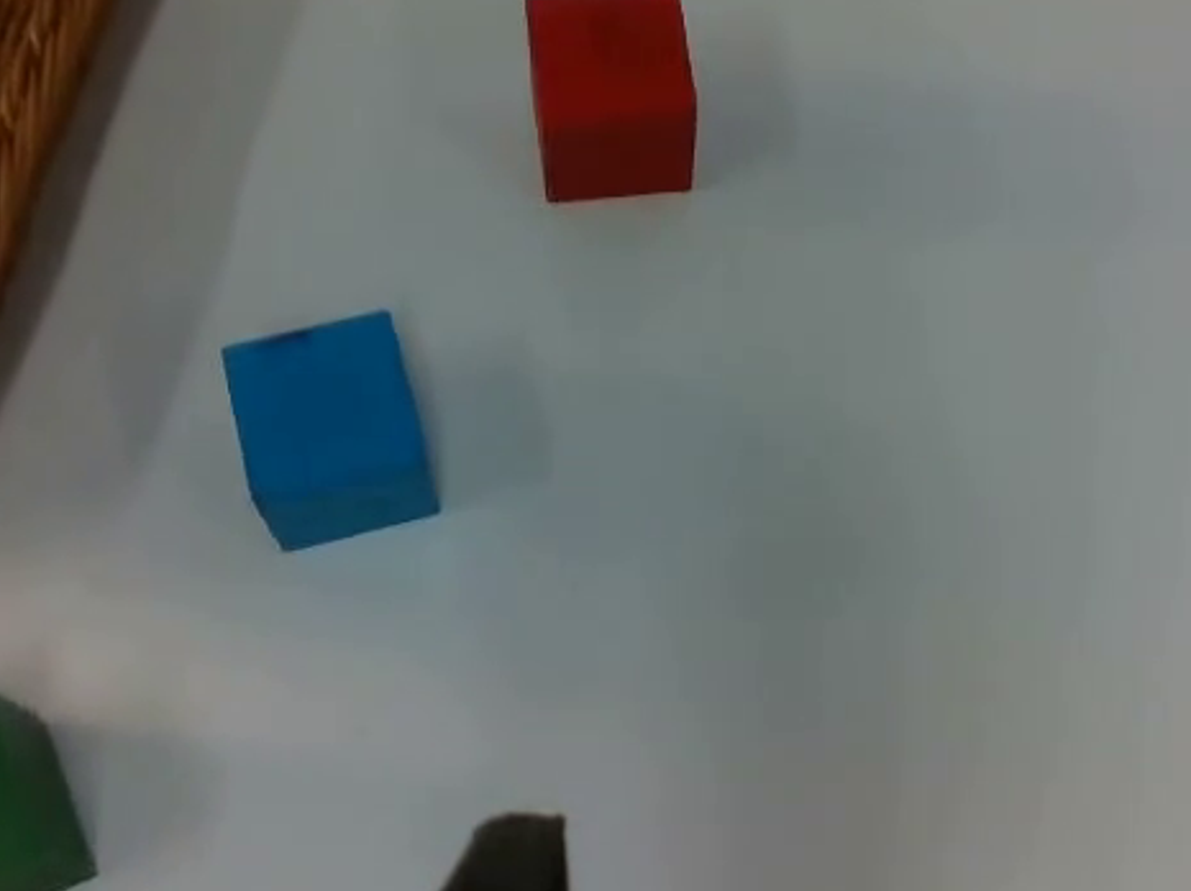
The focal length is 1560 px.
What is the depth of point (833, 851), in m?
0.45
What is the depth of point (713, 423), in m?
0.49
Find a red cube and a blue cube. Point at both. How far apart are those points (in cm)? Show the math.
Red cube: at (615, 96), depth: about 48.1 cm
Blue cube: at (324, 405), depth: about 44.3 cm
Difference in the image plane: about 12.8 cm
Depth difference = 48.1 - 44.3 = 3.8 cm
Straight-line distance = sqrt(difference in the image plane^2 + depth difference^2) = sqrt(12.8^2 + 3.8^2) = 13.4 cm
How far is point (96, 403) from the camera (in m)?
0.49
